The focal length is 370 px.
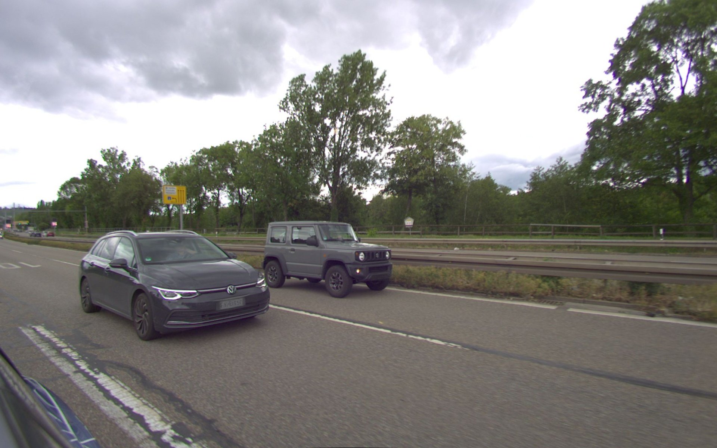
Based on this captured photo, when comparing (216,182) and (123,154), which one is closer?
(216,182)

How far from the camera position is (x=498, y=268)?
8593mm

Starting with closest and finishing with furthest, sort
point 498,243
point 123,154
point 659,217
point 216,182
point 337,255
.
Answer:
point 337,255, point 498,243, point 659,217, point 216,182, point 123,154

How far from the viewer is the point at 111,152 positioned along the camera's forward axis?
2711 inches

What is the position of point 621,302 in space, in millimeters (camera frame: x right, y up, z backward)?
(5049, -1457, -6999)

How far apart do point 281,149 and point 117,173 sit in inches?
1960

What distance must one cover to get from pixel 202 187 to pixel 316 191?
73.5ft

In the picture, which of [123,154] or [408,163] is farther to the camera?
[123,154]

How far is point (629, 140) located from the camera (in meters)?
25.7

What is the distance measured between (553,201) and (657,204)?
6.93 meters

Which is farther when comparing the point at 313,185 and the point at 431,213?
the point at 313,185

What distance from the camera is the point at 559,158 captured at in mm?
32592

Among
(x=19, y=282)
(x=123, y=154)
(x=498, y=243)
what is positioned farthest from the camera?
(x=123, y=154)

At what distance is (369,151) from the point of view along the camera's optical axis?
134ft

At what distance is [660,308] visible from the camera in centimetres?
656

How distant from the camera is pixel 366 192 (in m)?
39.2

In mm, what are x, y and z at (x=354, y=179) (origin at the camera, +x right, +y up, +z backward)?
(210, 4245, -37693)

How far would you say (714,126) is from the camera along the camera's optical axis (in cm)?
1685

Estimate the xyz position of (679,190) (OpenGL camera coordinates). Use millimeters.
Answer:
(20932, 1975, -23847)

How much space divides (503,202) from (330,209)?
865 inches

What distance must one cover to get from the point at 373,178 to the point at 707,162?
97.6 feet

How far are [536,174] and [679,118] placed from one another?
15.2m

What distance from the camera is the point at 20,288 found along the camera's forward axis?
9.74 m
